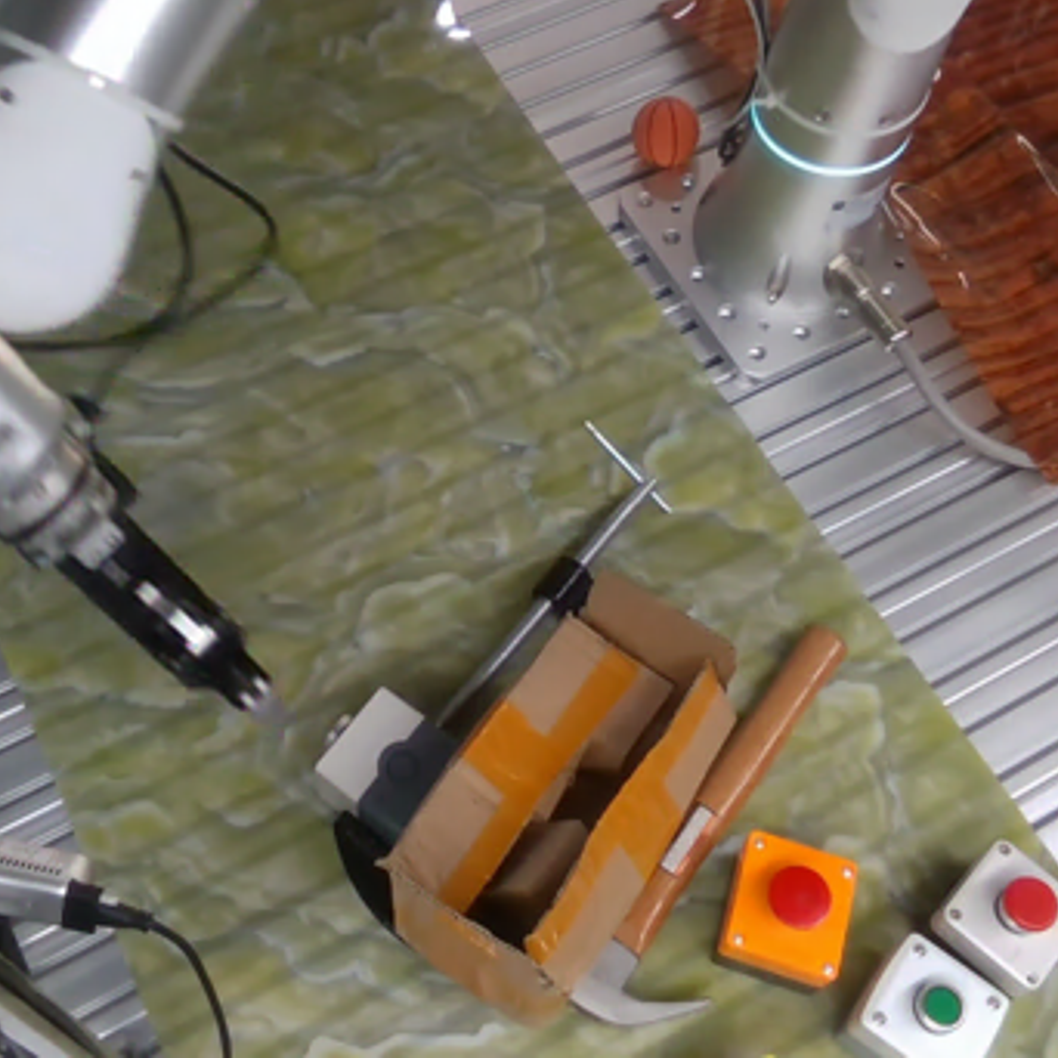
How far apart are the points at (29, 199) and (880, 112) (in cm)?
64.0
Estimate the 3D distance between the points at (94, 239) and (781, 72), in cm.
58.5
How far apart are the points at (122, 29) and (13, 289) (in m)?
0.125
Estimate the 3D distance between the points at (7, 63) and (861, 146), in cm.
65.0
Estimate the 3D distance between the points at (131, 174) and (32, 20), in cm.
7.7
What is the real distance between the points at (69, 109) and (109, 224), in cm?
5.3
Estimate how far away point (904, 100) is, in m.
1.020
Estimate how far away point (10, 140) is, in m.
0.623
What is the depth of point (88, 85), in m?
0.627
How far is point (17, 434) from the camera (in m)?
0.786
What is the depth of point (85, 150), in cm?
63.5
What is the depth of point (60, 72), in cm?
62.3
